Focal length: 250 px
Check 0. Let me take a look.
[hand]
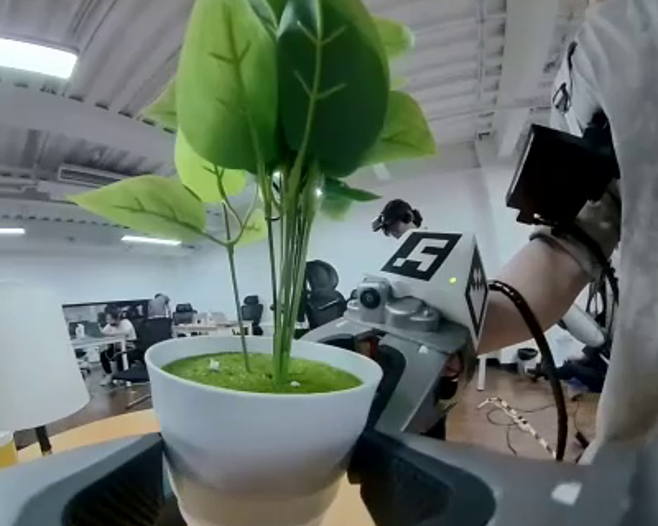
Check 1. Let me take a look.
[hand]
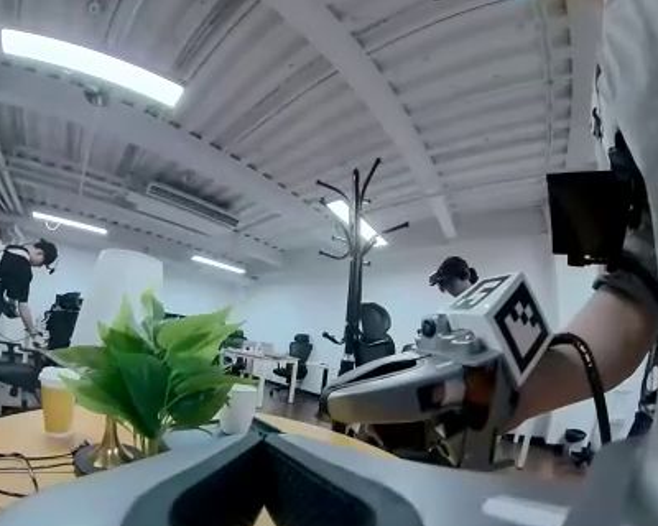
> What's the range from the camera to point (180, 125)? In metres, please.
2.14 metres
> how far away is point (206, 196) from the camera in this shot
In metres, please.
3.37 metres
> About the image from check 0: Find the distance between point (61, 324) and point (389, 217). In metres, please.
1.47 metres
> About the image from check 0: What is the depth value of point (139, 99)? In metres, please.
1.69 metres
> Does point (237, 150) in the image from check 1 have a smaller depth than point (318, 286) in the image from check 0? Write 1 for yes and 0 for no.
0
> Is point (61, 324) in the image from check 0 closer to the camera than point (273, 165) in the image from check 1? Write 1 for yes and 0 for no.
1
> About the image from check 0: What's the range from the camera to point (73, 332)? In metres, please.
2.19 metres
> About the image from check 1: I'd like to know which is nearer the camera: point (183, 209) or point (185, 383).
point (185, 383)
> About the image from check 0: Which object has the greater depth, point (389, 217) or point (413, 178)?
point (413, 178)
